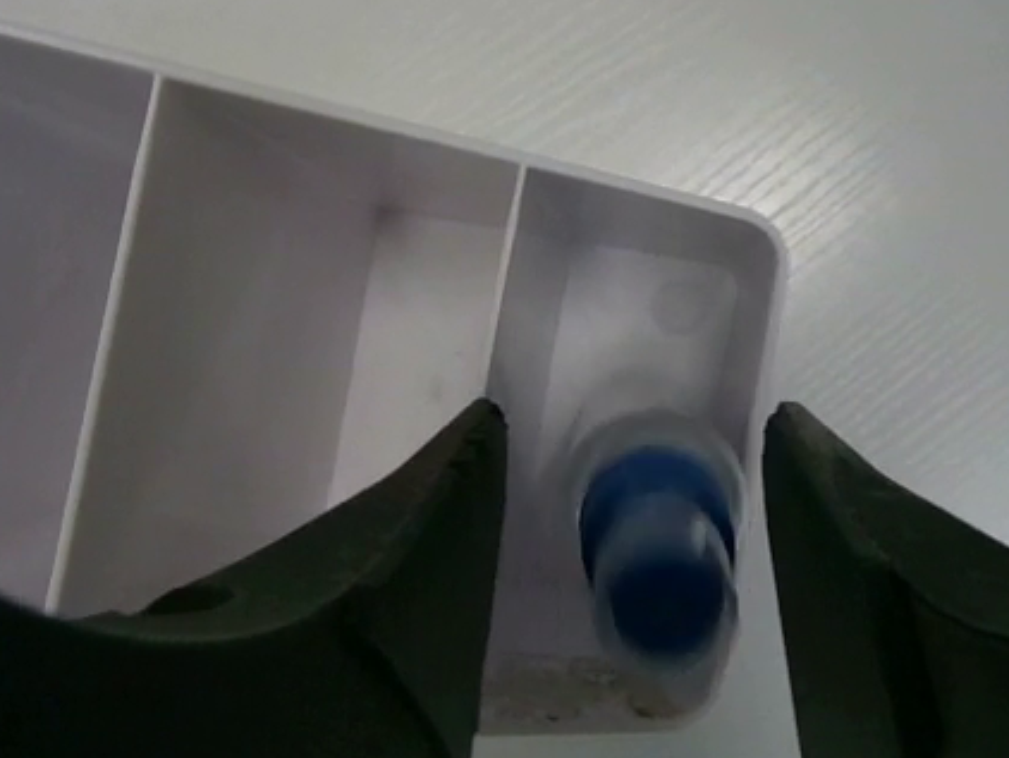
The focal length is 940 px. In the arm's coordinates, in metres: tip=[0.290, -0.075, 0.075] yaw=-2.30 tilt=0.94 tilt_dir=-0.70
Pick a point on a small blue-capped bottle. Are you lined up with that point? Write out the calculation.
Small blue-capped bottle: at (651, 601)
Where the gripper would land, going straight down: (653, 405)
Error right in the picture ~ 0.004 m
Error up in the picture ~ -0.022 m
Picture right, in the arm's axes = (cos(yaw), sin(yaw)) = (cos(-2.30), sin(-2.30)) = (-0.666, -0.746)
Picture up, in the arm's axes = (-sin(yaw), cos(yaw)) = (0.746, -0.666)
Move = error right * picture right + error up * picture up = 0.004 * (-0.666, -0.746) + (-0.022) * (0.746, -0.666) = (-0.019, 0.012) m
Goal = tip + move = (0.290, -0.075) + (-0.019, 0.012) = (0.271, -0.063) m
Length of the move = sqrt((-0.019)**2 + 0.012**2) = 0.022 m
Lined up (within 0.02 m)? 0.022 >= 0.02, so no
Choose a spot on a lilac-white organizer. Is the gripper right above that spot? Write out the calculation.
Lilac-white organizer: at (185, 307)
Where the gripper would land, going straight down: (653, 405)
Error right in the picture ~ -0.070 m
Error up in the picture ~ 0.020 m
Picture right, in the arm's axes = (cos(yaw), sin(yaw)) = (cos(-2.30), sin(-2.30)) = (-0.666, -0.746)
Picture up, in the arm's axes = (-sin(yaw), cos(yaw)) = (0.746, -0.666)
Move = error right * picture right + error up * picture up = -0.070 * (-0.666, -0.746) + 0.020 * (0.746, -0.666) = (0.062, 0.039) m
Goal = tip + move = (0.290, -0.075) + (0.062, 0.039) = (0.352, -0.036) m
Length of the move = sqrt(0.062**2 + 0.039**2) = 0.073 m
Lined up (within 0.02 m)? 0.073 >= 0.02, so no
